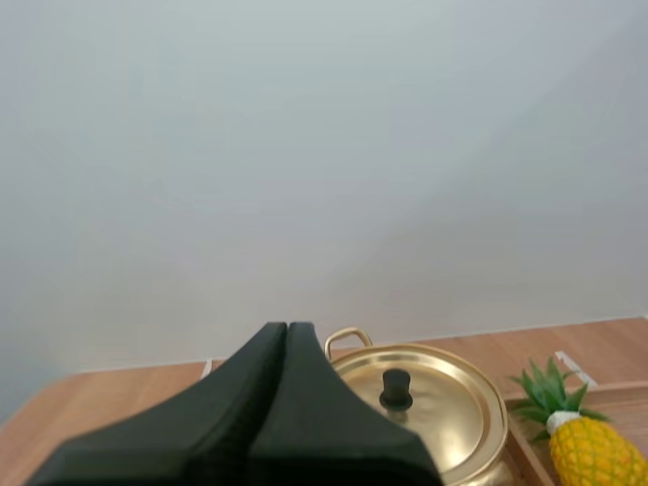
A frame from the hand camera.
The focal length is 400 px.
* **camera-to-pixel (11, 136) distance:** 421 millimetres
* **camera-to-pixel (137, 148) distance:** 435 millimetres
* **camera-to-pixel (494, 99) distance:** 434 millimetres
* **camera-to-pixel (325, 30) distance:** 392 millimetres
* **camera-to-pixel (606, 22) distance:** 405 millimetres
* **camera-to-pixel (291, 222) distance:** 489 millimetres
